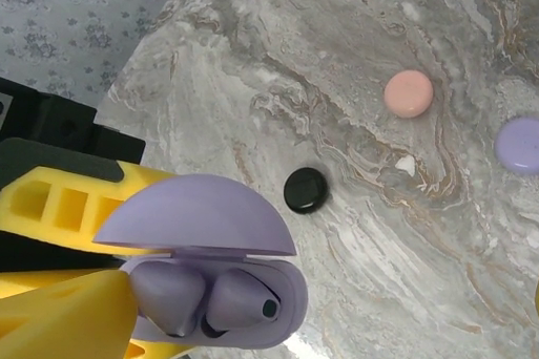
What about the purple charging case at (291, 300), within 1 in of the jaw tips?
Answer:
Yes.
